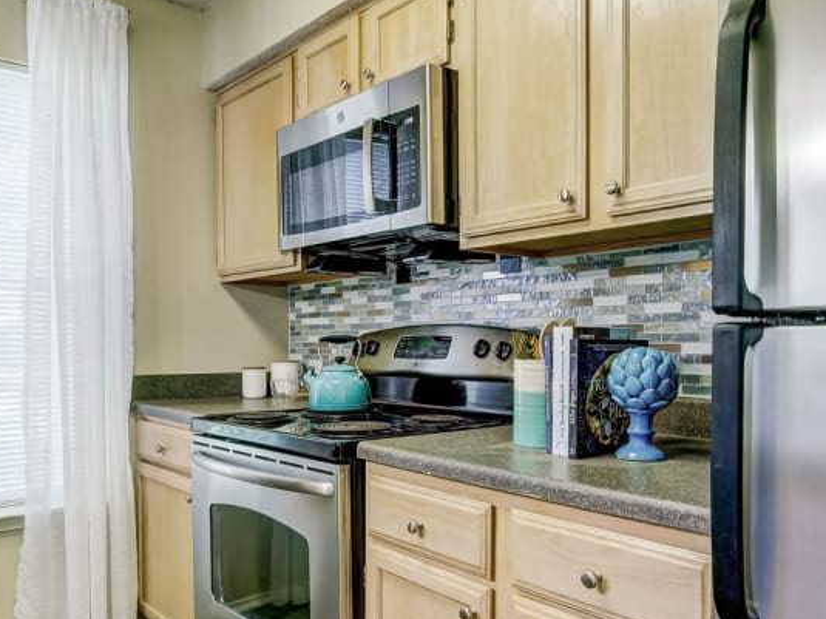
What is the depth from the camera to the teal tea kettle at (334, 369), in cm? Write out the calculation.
Opposite edges: (337, 334), (337, 414)
Physical span across the line of sight ≈ 24.0 cm
Span in the image = 414 - 334 = 80 px
Focal length ≈ 750 px
Depth = focal length * physical span / span in the image = 750 * 24.0 / 80 = 225.0 cm
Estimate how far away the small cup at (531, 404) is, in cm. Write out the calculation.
Opposite edges: (530, 359), (529, 448)
Physical span across the line of sight ≈ 19.1 cm
Span in the image = sqrt((530 - 529)^2 + (448 - 359)^2) = 89 px
Depth = focal length * physical span / span in the image = 750 * 19.1 / 89 = 161.0 cm
